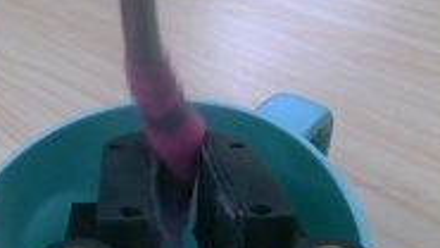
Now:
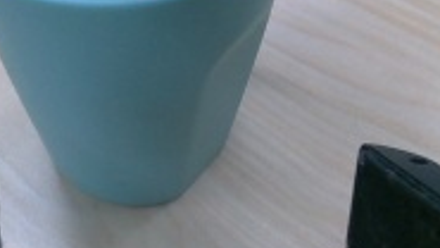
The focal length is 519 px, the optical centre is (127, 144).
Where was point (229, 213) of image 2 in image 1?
out of view
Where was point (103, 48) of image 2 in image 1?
out of view
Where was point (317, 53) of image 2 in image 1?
out of view
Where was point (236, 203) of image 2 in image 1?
out of view
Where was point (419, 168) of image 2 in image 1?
on the gripper
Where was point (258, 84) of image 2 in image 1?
out of view
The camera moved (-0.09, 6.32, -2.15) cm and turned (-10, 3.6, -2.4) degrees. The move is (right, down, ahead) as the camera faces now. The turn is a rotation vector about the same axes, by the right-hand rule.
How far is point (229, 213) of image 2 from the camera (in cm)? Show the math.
In image 1: out of view, so can't triangulate
Depth ≈ 18.8 cm
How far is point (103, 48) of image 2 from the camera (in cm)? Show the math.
In image 1: out of view, so can't triangulate
Depth ≈ 11.5 cm
